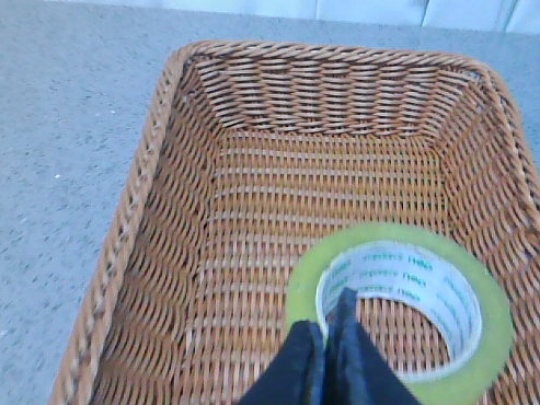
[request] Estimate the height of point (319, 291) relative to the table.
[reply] 6.5 cm
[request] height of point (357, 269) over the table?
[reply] 4.8 cm
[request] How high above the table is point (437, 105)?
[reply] 3.8 cm
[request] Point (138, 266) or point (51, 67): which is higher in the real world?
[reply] point (138, 266)
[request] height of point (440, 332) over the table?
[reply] 1.8 cm
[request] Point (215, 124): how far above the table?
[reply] 2.0 cm
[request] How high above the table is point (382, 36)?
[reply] 0.0 cm
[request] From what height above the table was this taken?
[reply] 27.9 cm
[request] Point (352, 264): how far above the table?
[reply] 5.5 cm
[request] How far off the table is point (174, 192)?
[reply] 4.1 cm
